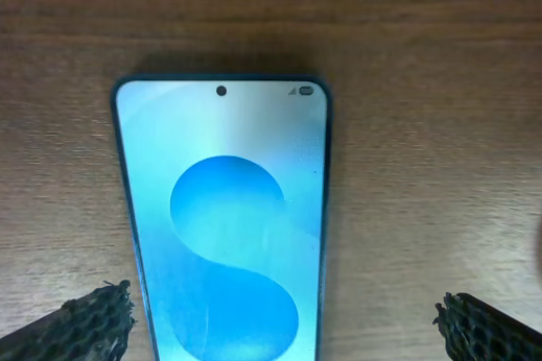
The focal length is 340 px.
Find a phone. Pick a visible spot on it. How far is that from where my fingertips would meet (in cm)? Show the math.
Where the fingertips would meet: pixel (289, 308), depth: about 9.5 cm
Phone: pixel (224, 135), depth: about 12.2 cm
Forward = object depth - fingertip depth = 12.2 - 9.5 = 2.7 cm
Right of the fingertips: about -2.4 cm
Down from the fingertips: about -5.3 cm
Distance = sqrt(forward^2 + right^2 + down^2) = sqrt(2.7^2 + (-2.4)^2 + (-5.3)^2) = 6.4 cm
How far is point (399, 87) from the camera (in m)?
0.128
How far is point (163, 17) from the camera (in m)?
0.116
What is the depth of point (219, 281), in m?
0.143
